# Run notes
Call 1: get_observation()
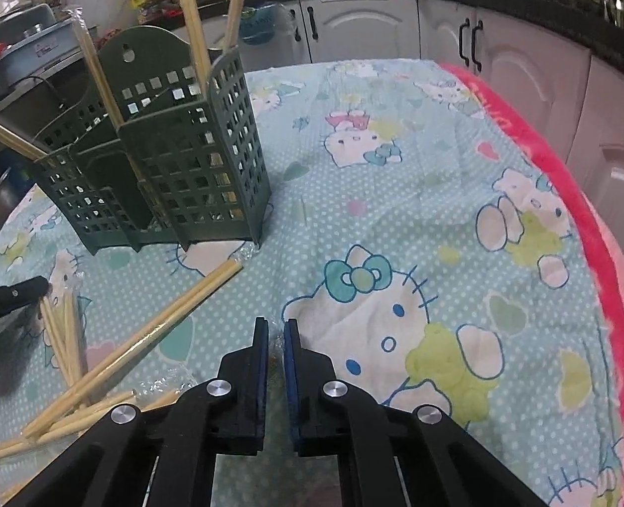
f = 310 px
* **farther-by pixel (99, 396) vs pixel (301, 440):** 3 inches.
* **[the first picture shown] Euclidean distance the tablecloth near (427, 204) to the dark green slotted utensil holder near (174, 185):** 7 inches.
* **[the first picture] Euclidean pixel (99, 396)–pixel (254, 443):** 6 inches.
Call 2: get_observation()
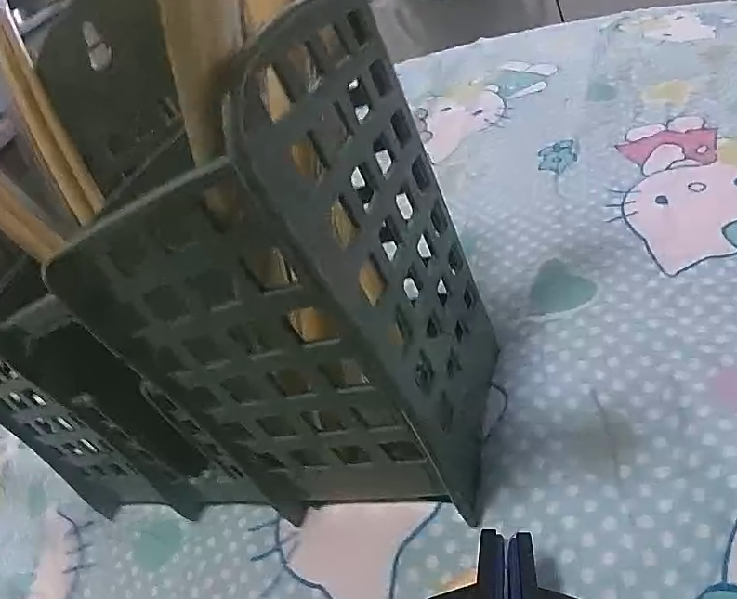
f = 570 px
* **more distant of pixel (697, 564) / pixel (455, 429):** Pixel (455, 429).
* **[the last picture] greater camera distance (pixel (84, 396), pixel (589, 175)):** Pixel (589, 175).
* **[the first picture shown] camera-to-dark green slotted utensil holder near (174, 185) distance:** 7 inches.
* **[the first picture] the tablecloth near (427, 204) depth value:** 8 inches.
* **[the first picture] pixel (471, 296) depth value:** 6 inches.
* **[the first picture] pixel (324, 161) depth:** 10 inches.
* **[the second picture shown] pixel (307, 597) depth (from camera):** 6 inches.
